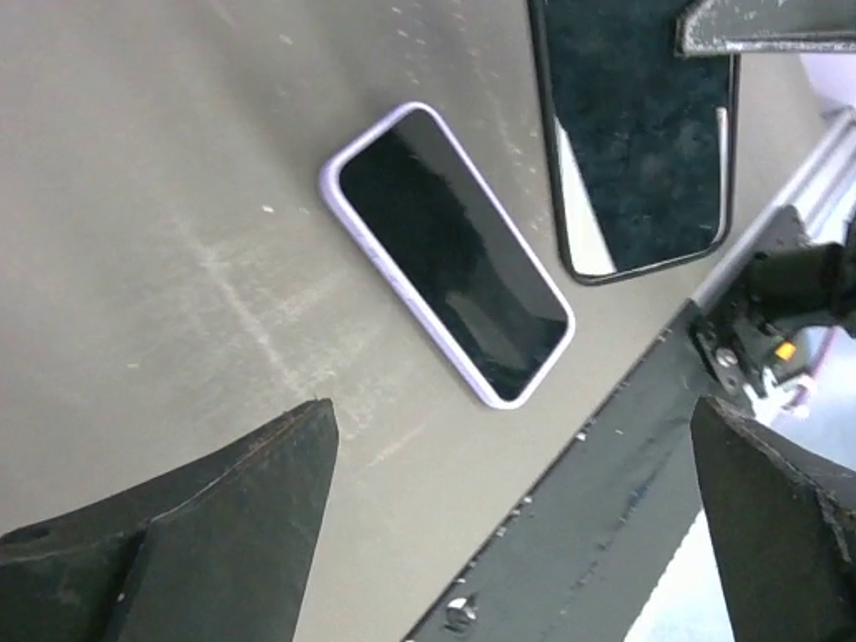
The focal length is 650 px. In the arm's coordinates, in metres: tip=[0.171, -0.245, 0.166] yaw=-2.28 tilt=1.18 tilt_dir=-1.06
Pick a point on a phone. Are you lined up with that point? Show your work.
Phone: pixel (404, 188)
Going straight down, the gripper lands at: (274, 431)
Offset right in the picture ≈ 0.050 m
Offset up in the picture ≈ 0.113 m
Picture right, in the arm's axes = (cos(yaw), sin(yaw)) = (cos(-2.28), sin(-2.28)) = (-0.651, -0.759)
Picture up, in the arm's axes = (-sin(yaw), cos(yaw)) = (0.759, -0.651)
Move = offset right × picture right + offset up × picture up = 0.050 × (-0.651, -0.759) + 0.113 × (0.759, -0.651) = (0.053, -0.112) m
Target = tip + move = (0.171, -0.245) + (0.053, -0.112) = (0.224, -0.357) m
Distance to move = √(0.053² + (-0.112)²) = 0.124 m
Lined up (within 0.02 m)? 0.124 ≥ 0.02, so no
